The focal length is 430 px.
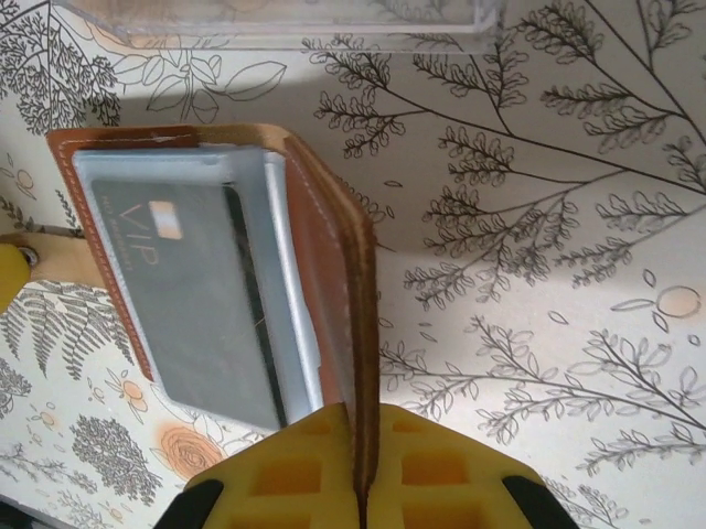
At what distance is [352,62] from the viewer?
0.108 m

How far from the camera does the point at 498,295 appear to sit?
0.397 ft

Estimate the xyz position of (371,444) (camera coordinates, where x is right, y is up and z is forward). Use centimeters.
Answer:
(0.2, -2.8, 6.7)

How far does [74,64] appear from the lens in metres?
0.136

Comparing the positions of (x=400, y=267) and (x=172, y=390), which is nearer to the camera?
(x=400, y=267)

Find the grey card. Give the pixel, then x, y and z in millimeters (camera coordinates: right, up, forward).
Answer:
(194, 314), at (-51, -16, 135)

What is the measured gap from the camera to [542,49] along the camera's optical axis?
9.4cm

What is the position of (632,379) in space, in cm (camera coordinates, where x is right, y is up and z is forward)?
(7.7, -3.2, 11.8)

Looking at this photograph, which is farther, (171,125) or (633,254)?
(171,125)

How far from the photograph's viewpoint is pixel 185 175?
11.1cm

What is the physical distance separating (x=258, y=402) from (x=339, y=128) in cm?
9.3

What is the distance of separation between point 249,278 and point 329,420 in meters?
0.051

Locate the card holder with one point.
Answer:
(331, 231)

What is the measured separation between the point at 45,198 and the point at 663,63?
200 millimetres

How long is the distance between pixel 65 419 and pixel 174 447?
0.074m

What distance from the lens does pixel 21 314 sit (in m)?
0.203

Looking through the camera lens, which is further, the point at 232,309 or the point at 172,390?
the point at 172,390

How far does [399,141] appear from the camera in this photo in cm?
11.3

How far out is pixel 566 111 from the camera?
0.098m
